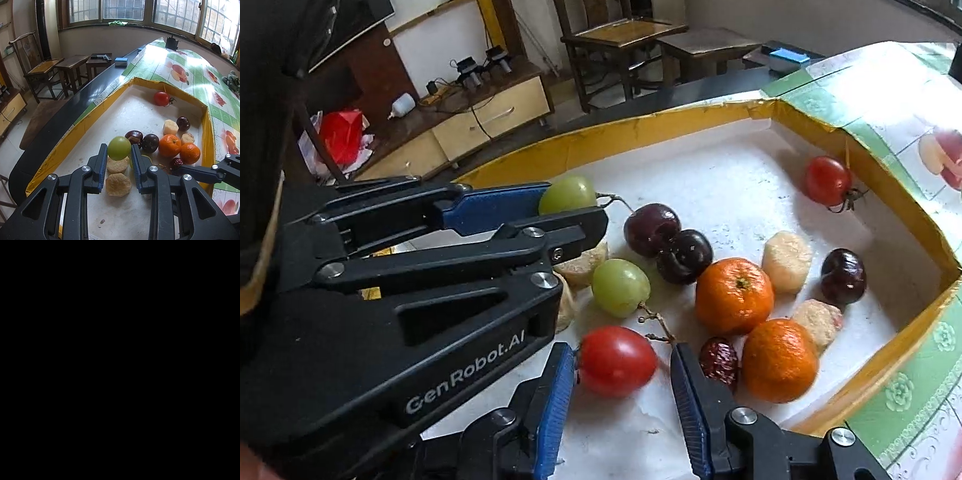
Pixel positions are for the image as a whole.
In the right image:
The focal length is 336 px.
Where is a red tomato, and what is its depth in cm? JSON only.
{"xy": [617, 360], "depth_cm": 11.4}
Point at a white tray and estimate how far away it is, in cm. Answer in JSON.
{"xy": [723, 186], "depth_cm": 20.4}
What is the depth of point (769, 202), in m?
0.193
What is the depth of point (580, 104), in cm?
164.5
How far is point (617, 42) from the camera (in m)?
1.099
